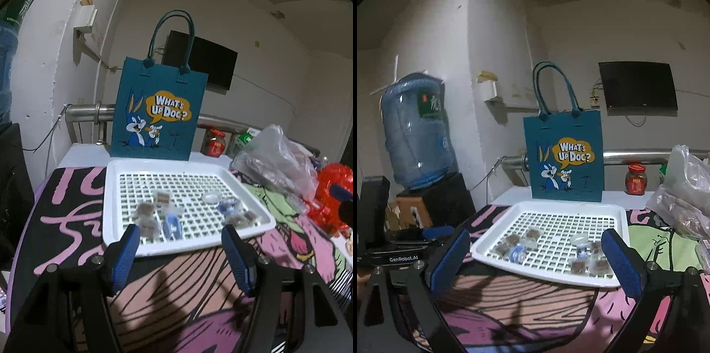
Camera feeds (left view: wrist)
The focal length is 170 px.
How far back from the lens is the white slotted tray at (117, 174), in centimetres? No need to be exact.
Roughly 37 centimetres
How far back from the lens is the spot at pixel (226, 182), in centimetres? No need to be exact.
Roughly 45 centimetres
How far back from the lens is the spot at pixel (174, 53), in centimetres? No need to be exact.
Roughly 126 centimetres
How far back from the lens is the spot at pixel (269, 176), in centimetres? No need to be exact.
Roughly 48 centimetres
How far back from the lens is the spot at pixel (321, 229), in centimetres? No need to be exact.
Roughly 33 centimetres
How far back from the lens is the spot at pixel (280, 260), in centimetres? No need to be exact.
Roughly 24 centimetres
